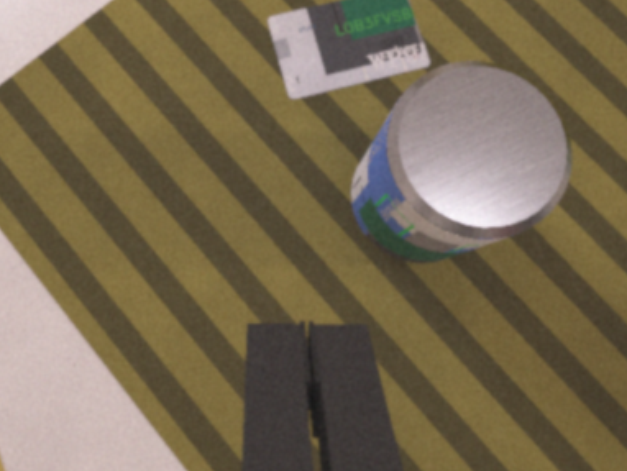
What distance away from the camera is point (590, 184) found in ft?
1.232

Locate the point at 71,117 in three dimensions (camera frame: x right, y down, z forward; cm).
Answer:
(-14.0, -6.8, 35.6)

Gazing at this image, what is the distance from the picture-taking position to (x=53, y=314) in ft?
1.122

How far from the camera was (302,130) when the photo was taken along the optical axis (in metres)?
0.366

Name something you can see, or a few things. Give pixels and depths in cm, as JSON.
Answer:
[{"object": "card", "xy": [347, 41], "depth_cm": 37.5}, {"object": "can", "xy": [462, 163], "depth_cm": 25.6}]

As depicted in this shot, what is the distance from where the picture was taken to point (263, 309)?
0.351 metres

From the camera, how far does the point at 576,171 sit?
0.376 metres

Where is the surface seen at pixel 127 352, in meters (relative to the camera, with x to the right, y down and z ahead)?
(-0.100, 0.062, 0.342)

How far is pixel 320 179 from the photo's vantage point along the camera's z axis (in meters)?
0.363

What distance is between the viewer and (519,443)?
35.3 centimetres

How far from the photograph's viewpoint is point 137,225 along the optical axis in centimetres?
35.1
